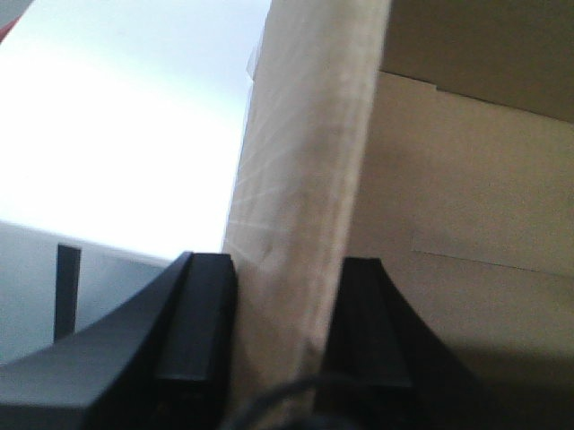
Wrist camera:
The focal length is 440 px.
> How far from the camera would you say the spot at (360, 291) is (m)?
0.092
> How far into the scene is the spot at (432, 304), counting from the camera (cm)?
32.7
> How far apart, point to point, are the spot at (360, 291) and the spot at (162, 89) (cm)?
52.5
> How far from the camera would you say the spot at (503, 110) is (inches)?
14.6
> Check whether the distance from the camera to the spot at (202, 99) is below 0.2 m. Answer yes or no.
no
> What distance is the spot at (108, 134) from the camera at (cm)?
52.0
